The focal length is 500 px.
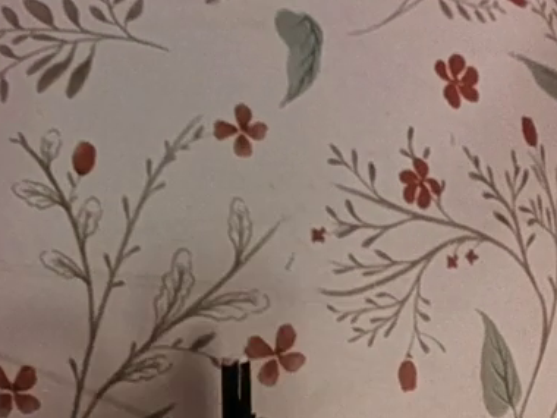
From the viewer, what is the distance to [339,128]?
12.8cm

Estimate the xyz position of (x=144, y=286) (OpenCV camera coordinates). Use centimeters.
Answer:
(-3.0, 1.8, 11.0)

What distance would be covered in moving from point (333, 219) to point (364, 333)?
0.097 feet

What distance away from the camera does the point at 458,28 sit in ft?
0.469

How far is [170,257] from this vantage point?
4.43 inches

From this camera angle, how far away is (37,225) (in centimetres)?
10.6

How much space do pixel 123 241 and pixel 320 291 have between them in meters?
0.048

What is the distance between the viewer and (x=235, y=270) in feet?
0.380

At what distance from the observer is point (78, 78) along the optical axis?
11.3 centimetres

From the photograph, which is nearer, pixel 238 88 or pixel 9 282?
pixel 9 282

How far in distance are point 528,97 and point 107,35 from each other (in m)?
0.128

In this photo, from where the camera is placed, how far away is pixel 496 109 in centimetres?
14.2

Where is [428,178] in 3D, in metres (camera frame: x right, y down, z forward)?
(0.041, -0.008, 0.132)

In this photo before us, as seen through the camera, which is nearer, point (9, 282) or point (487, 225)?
point (9, 282)

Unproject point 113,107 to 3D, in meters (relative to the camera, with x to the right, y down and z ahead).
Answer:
(-0.040, -0.024, 0.114)

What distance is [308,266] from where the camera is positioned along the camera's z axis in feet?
0.394

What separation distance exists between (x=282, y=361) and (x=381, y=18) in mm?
98

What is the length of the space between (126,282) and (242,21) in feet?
0.240

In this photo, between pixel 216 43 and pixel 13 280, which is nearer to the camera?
pixel 13 280

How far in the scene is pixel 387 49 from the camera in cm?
13.5

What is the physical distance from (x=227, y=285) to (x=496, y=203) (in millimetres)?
80
